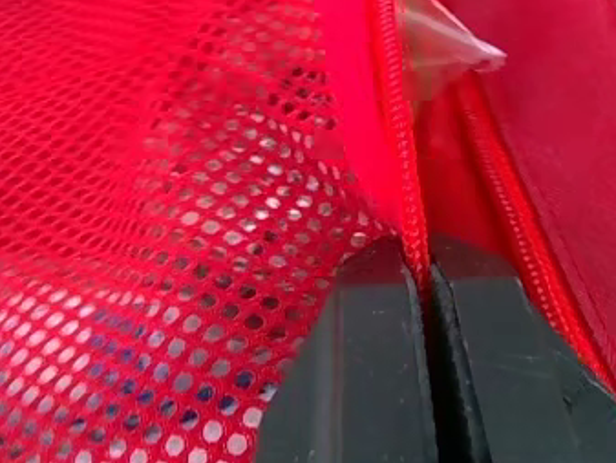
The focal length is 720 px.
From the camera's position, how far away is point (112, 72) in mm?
142

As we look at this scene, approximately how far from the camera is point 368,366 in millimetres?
66

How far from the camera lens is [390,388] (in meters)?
0.064

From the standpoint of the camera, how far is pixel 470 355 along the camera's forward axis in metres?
0.065

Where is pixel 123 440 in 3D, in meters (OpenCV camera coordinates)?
(-0.027, 0.031, 0.110)

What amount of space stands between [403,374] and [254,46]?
0.251 feet

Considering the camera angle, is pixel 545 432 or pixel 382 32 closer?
pixel 545 432

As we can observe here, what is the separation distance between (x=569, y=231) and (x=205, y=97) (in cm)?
6.6

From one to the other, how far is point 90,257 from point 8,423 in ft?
0.098

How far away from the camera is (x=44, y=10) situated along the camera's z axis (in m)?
0.157

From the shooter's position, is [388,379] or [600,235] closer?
[388,379]

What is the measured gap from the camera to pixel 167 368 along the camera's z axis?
0.367ft

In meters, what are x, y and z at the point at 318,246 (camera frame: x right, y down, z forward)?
(0.002, 0.002, 0.107)

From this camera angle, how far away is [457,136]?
0.118 meters

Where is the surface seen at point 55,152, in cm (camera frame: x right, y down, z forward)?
(-4.8, -1.5, 13.8)

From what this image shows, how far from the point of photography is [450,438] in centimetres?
6.6

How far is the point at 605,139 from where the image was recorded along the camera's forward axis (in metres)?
0.120

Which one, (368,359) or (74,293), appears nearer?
(368,359)

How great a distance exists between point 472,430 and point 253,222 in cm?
6.0

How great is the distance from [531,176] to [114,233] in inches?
2.84

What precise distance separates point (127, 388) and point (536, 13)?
10.1cm
